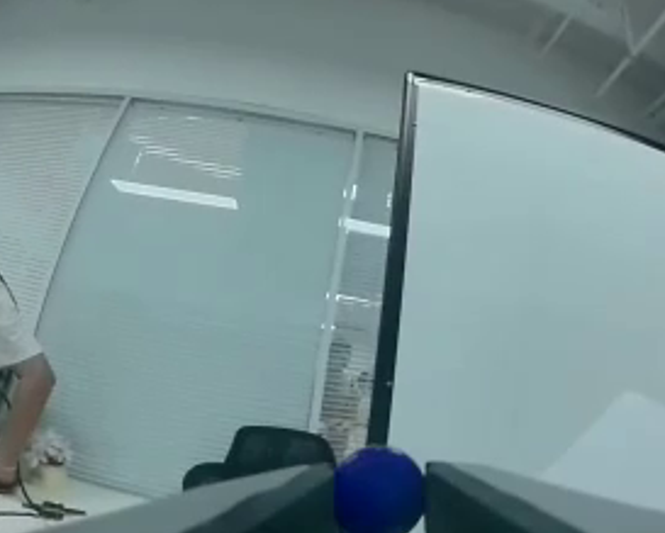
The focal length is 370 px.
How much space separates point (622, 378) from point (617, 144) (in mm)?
368

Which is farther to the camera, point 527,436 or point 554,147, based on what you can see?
point 554,147

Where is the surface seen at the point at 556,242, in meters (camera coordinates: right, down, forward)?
(0.272, -0.033, 0.400)

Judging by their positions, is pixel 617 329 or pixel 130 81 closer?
pixel 617 329

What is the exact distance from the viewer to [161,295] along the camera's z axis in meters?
1.229

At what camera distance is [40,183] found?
52.35 inches

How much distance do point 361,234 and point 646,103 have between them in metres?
2.248

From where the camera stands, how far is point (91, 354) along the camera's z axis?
3.730 feet

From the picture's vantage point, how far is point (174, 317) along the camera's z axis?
120.9 centimetres

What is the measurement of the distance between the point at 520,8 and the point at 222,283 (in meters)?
2.080

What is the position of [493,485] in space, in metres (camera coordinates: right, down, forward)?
(0.042, 0.059, 0.082)

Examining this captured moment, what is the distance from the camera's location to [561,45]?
1.741 m

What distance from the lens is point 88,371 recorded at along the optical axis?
3.665 feet

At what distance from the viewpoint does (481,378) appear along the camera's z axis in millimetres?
342

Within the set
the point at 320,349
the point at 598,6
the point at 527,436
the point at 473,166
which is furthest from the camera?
the point at 598,6

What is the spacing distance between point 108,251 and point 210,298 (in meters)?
0.436

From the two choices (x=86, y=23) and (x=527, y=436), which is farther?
(x=86, y=23)

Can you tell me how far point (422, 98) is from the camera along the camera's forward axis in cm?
47.4

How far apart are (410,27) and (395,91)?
0.515 meters

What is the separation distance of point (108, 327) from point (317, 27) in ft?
5.467

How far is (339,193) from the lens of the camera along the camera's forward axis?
1427 millimetres

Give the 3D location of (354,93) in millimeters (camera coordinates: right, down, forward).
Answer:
(88, -787, 1592)

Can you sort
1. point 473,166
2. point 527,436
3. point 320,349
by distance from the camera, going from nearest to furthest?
point 527,436
point 473,166
point 320,349
